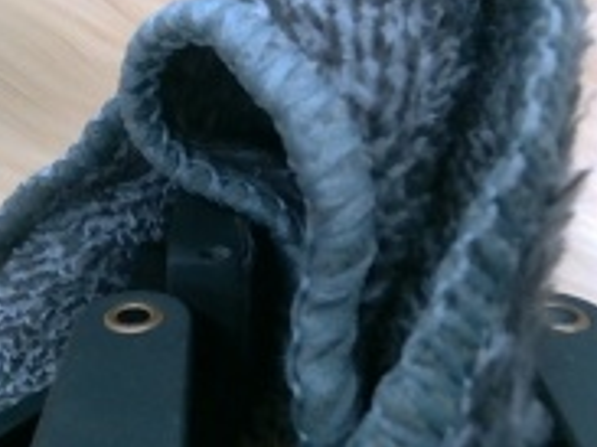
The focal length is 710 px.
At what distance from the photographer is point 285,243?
3.39 inches

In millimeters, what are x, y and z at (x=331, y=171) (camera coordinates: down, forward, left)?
(-5, 70, -3)

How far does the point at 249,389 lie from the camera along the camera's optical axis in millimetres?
85

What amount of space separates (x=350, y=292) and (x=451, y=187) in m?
0.015

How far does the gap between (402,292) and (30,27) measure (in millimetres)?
277

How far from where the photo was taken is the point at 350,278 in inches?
2.80

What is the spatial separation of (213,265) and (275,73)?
0.077 ft

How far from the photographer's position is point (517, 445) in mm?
64

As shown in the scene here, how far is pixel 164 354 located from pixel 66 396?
0.40 inches

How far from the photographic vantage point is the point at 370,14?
75 millimetres

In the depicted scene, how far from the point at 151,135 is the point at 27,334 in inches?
1.37

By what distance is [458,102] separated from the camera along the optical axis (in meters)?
0.076

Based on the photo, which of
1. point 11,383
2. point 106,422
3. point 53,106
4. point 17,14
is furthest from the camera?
point 17,14

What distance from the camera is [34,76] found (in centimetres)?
27.6

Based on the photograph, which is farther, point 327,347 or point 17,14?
point 17,14

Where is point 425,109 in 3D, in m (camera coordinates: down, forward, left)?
(-0.012, 0.075, -0.013)

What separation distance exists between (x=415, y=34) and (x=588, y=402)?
3.9cm

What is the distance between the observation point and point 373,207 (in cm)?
7.2

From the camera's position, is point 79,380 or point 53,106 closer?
point 79,380

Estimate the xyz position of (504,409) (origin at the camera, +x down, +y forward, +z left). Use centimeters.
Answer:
(1.6, 6.3, -1.7)

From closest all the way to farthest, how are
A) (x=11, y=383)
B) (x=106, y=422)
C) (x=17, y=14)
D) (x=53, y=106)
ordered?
(x=106, y=422) < (x=11, y=383) < (x=53, y=106) < (x=17, y=14)

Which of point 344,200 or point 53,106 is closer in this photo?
point 344,200

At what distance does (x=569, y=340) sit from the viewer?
0.075 m
